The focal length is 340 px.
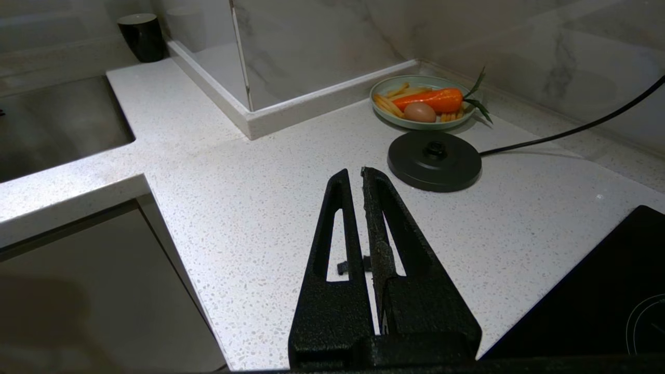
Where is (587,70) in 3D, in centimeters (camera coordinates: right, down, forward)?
(38.4, -17.9, 50.7)

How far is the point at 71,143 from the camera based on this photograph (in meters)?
0.877

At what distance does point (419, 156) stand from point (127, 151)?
488mm

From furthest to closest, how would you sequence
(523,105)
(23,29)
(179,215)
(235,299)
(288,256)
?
(23,29) > (523,105) > (179,215) > (288,256) > (235,299)

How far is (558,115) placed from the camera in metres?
0.566

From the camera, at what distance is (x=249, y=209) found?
46.2 cm

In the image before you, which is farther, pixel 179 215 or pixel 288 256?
pixel 179 215

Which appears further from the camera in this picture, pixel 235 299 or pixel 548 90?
pixel 548 90

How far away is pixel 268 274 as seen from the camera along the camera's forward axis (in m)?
0.383

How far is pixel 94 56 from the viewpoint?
0.871 m

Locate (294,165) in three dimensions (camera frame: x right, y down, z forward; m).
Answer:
(-0.064, -0.035, 0.533)

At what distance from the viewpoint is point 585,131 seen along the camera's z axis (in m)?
0.534

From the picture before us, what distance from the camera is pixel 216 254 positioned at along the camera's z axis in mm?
406

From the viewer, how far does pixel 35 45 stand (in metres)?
0.821

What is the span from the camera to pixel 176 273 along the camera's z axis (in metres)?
0.705

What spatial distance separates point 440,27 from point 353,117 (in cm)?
26.6

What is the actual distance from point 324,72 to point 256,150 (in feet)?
0.650

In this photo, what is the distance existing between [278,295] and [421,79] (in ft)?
1.807

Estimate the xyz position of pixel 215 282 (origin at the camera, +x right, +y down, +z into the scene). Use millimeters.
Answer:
(-133, 106, 376)

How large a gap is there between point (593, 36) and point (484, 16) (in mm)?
180

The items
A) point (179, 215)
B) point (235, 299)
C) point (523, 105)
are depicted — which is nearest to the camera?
point (235, 299)

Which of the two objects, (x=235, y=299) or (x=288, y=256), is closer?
(x=235, y=299)

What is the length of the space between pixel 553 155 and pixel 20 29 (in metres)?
1.167
